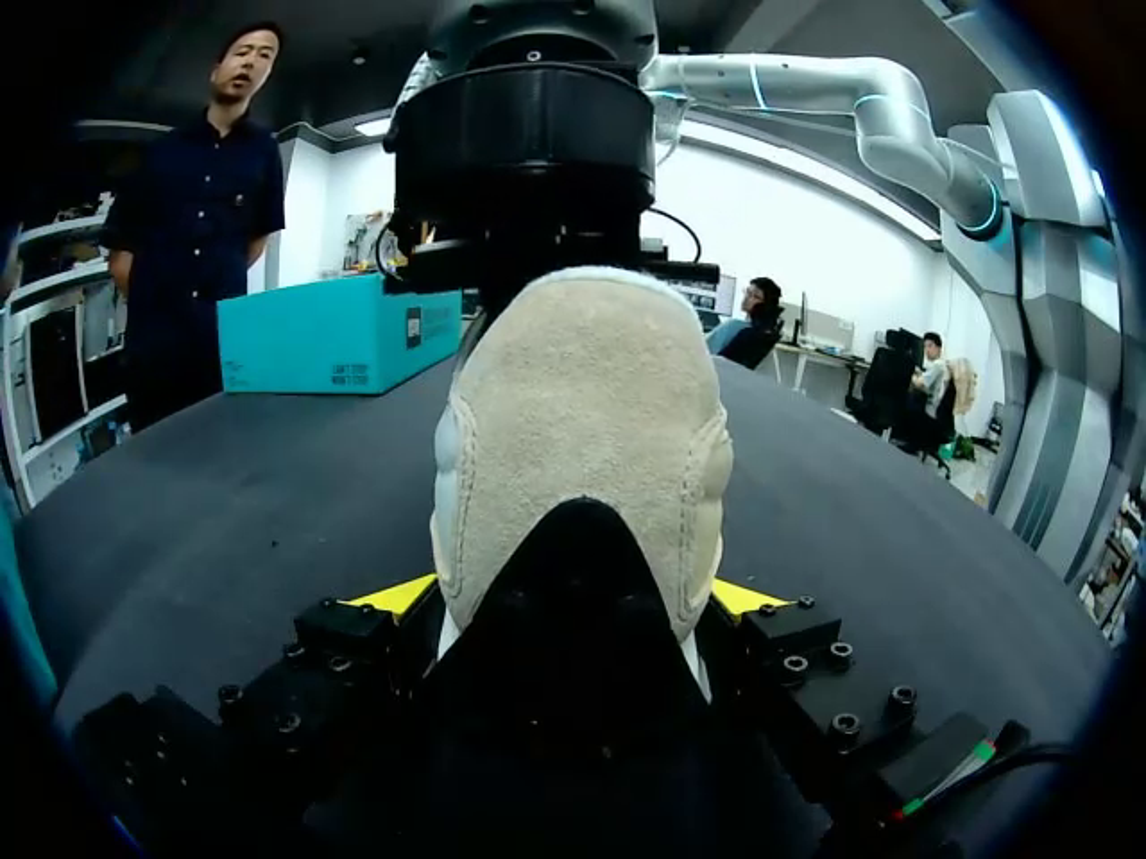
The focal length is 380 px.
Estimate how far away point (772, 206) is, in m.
2.61
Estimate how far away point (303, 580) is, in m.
0.13
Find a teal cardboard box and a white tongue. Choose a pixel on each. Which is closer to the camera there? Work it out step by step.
Teal cardboard box: pixel (328, 335), depth ≈ 36.5 cm
White tongue: pixel (586, 394), depth ≈ 7.4 cm
Comparison: 7.4 < 36.5
Closer: white tongue
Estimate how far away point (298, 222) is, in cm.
230.5
